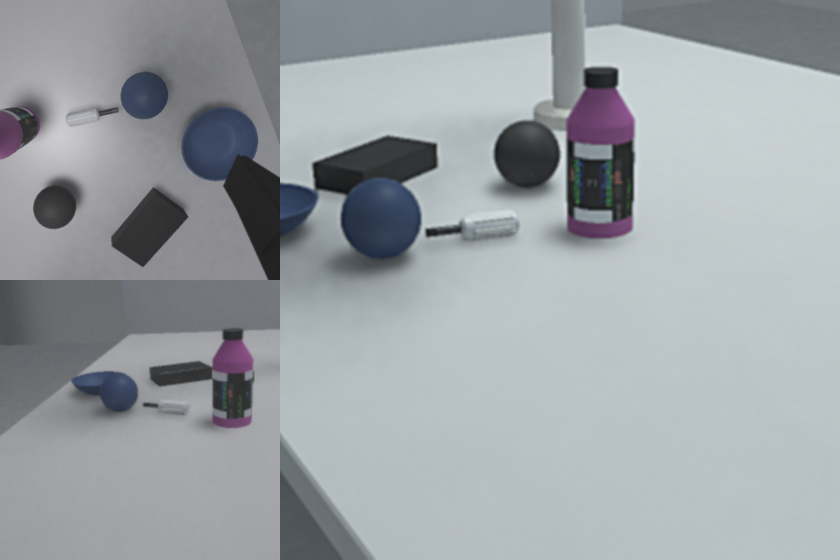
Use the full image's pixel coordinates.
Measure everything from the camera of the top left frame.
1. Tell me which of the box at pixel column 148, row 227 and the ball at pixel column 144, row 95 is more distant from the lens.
the box
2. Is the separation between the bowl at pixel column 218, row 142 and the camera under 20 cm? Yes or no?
no
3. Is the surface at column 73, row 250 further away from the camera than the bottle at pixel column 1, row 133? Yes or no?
yes
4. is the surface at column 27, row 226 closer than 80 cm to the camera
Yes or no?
yes
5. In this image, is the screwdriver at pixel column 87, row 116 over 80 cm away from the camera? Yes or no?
no
